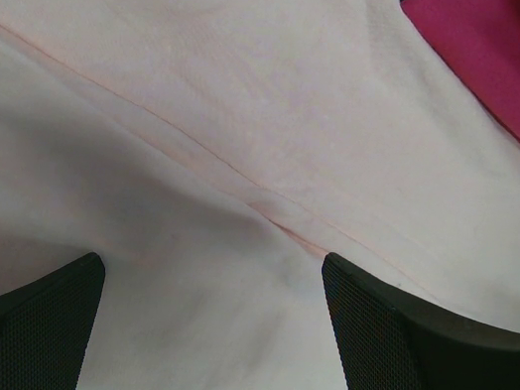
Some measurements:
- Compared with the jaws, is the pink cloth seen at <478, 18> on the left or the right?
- right
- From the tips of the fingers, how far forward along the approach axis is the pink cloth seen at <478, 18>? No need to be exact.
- around 0.09 m
